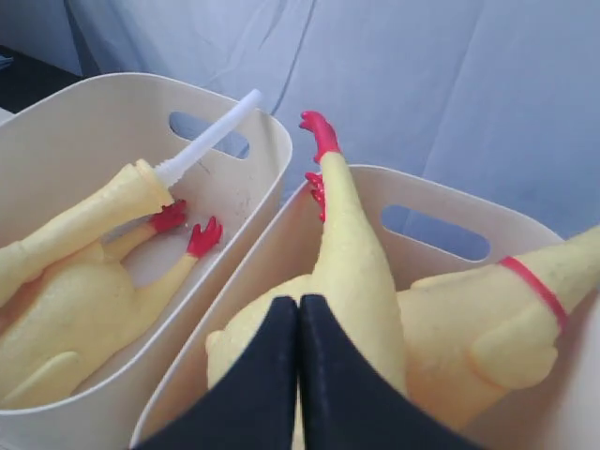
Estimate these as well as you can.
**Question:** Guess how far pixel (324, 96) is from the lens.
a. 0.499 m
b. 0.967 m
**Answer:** a

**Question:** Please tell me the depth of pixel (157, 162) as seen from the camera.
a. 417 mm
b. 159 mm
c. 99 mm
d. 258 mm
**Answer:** a

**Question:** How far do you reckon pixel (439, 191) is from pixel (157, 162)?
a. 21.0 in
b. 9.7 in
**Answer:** b

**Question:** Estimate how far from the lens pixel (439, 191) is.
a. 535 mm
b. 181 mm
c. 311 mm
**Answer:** c

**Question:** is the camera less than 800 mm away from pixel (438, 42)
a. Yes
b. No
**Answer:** a

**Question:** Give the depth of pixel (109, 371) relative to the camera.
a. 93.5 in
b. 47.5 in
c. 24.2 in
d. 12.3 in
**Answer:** d

